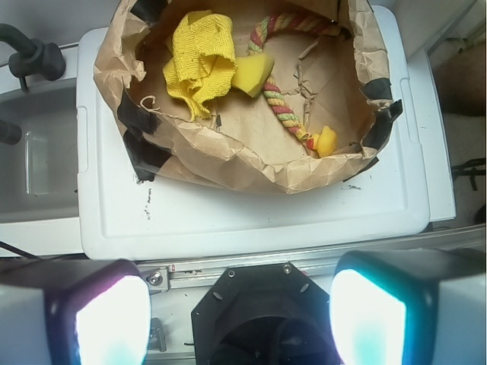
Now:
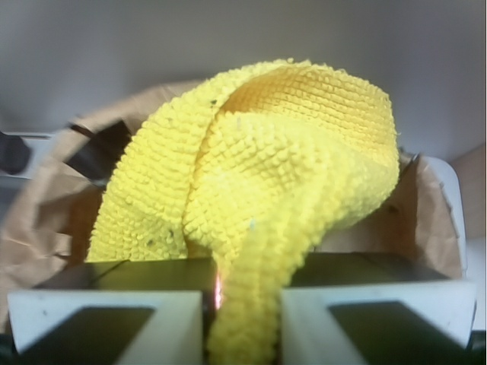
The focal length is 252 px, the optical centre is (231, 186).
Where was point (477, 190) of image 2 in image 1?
[409, 21]
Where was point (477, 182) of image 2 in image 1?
[409, 15]
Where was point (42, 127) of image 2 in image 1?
[71, 34]
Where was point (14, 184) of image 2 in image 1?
[57, 86]
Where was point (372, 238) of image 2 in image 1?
[338, 65]
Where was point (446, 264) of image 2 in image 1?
[369, 26]
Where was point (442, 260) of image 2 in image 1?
[366, 24]
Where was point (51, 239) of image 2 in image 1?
[132, 62]
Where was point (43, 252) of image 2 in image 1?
[130, 68]
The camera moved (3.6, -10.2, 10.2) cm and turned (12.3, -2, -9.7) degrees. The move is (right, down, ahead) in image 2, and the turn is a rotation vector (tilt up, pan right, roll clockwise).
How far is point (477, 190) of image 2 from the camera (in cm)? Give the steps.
Same point in image 1: (409, 21)
Lens distortion: too large to triangulate
Estimated depth ~ 19.8 cm
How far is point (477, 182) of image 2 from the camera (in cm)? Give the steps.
Same point in image 1: (409, 15)
Lens distortion: too large to triangulate
Estimated depth ~ 19.8 cm
